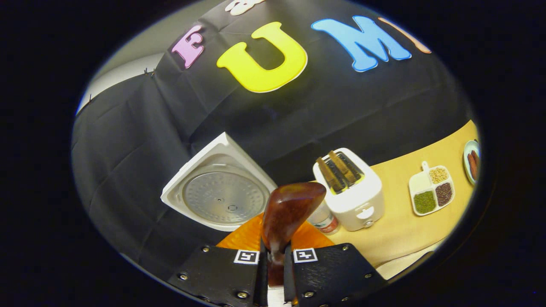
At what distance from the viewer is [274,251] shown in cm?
8.4

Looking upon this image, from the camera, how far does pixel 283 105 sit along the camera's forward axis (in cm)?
46.9

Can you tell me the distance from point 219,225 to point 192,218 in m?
0.07

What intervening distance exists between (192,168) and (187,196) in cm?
7.7

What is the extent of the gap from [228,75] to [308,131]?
0.42 meters

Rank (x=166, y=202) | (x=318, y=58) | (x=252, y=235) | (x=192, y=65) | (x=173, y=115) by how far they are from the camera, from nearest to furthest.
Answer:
(x=252, y=235) → (x=166, y=202) → (x=318, y=58) → (x=192, y=65) → (x=173, y=115)

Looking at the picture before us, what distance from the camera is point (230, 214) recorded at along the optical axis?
0.27 m

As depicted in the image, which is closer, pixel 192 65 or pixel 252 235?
pixel 252 235

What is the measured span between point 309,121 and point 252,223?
446mm

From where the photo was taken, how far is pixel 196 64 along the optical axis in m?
0.45

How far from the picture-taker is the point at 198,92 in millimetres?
541

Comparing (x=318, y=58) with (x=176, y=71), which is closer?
(x=318, y=58)

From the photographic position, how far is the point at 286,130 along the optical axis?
526mm

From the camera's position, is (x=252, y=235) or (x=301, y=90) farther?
(x=301, y=90)

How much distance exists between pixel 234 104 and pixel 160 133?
59.8 centimetres

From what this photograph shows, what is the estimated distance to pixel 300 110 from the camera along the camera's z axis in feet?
1.51

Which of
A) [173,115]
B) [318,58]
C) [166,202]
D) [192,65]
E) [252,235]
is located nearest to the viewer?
[252,235]

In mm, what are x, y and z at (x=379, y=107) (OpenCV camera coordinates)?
(372, -195, 346)

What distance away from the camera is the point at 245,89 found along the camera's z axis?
18.37 inches

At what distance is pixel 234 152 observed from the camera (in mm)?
202

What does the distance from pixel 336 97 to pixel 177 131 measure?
0.85 meters

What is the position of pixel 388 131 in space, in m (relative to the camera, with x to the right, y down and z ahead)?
(0.429, -0.107, 0.373)

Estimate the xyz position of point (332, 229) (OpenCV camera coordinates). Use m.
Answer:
(0.146, 0.207, 0.277)
